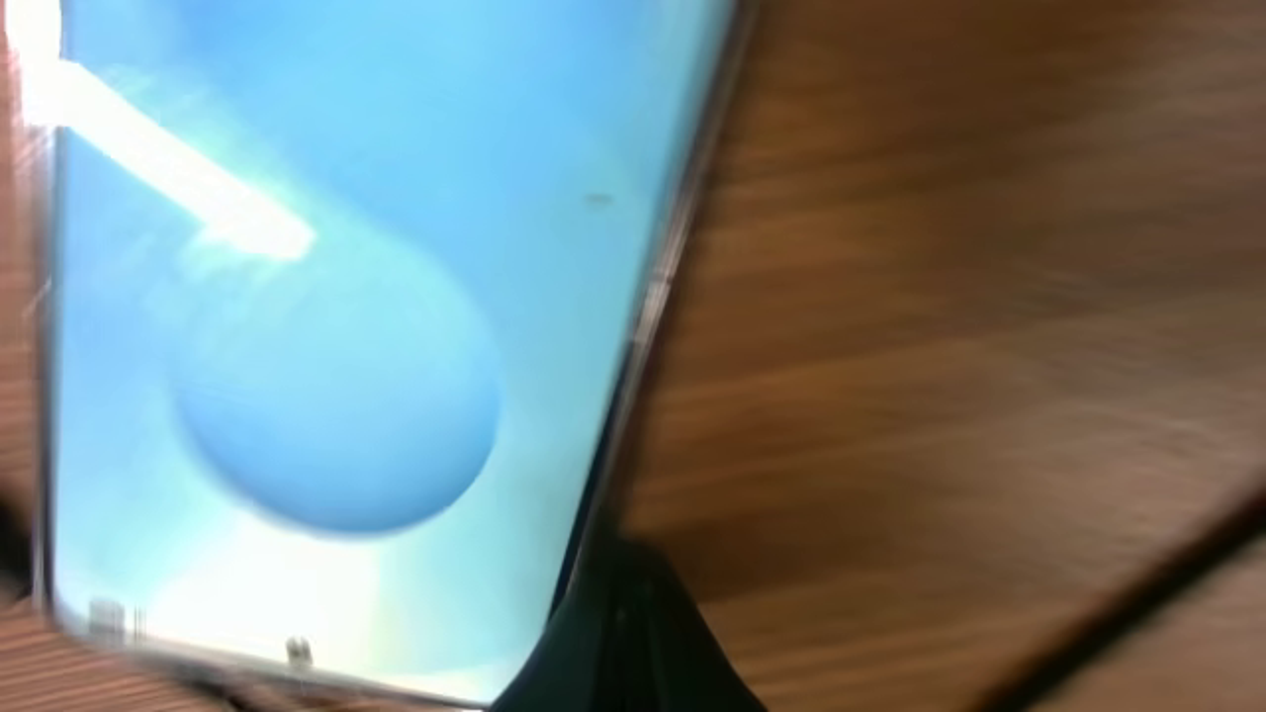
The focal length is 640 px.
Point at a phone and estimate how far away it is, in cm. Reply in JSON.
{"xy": [370, 180], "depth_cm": 7.4}
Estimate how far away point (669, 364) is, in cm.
8.2
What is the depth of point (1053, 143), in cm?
7.9
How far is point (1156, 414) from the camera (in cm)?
9.1
